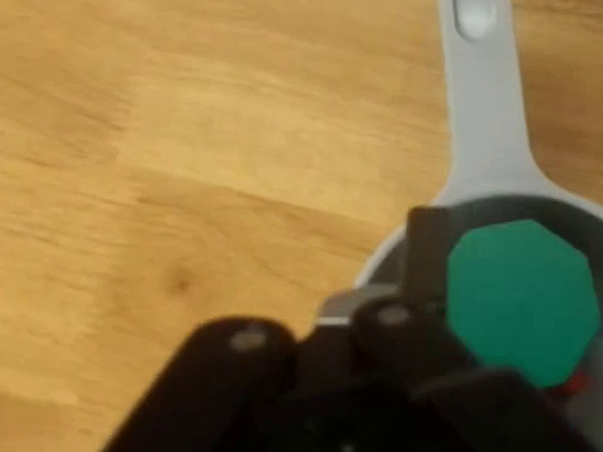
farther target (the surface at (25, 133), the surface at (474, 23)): The surface at (25, 133).
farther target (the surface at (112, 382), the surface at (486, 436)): The surface at (112, 382).
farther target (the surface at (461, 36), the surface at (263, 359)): The surface at (461, 36).
